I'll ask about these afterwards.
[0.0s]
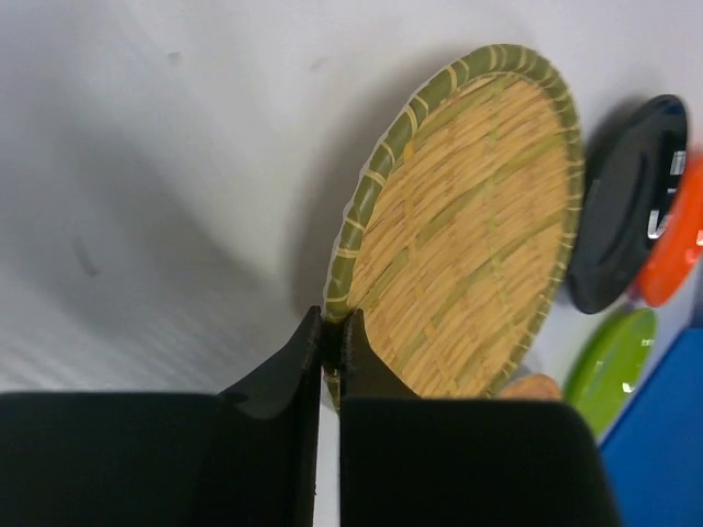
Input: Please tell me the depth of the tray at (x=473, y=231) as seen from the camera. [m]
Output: 0.199 m
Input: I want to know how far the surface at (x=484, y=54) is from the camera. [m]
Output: 0.147 m
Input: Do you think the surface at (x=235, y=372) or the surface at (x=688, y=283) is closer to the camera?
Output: the surface at (x=235, y=372)
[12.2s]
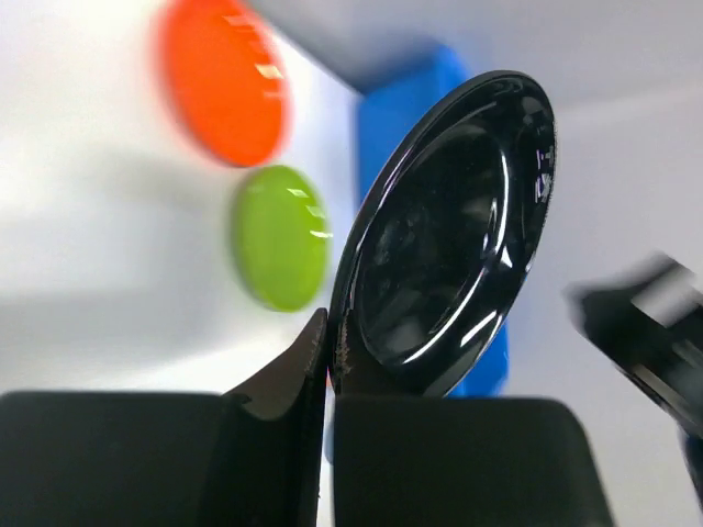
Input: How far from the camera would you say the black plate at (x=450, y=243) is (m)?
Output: 0.197 m
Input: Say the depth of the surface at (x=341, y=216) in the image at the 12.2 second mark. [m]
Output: 0.567 m
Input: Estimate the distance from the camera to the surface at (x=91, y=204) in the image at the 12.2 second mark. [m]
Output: 0.273 m
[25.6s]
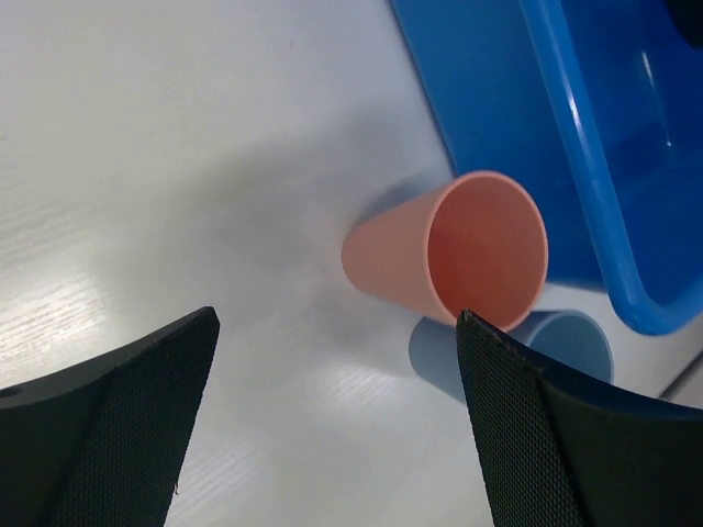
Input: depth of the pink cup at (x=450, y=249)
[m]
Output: 0.288 m
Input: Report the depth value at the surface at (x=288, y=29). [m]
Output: 0.310 m
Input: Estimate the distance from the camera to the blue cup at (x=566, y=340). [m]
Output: 0.281 m
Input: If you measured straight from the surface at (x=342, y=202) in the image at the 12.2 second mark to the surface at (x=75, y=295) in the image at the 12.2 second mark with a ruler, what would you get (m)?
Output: 0.363 m
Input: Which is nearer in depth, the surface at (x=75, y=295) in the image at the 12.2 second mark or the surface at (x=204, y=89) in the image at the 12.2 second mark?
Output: the surface at (x=75, y=295) in the image at the 12.2 second mark
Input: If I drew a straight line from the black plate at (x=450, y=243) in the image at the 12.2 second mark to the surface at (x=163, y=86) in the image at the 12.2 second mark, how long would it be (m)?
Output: 0.262 m
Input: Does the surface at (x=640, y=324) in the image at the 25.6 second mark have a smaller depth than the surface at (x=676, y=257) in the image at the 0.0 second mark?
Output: yes
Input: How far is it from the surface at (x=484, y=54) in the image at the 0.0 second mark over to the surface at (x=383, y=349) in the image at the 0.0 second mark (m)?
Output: 0.116 m
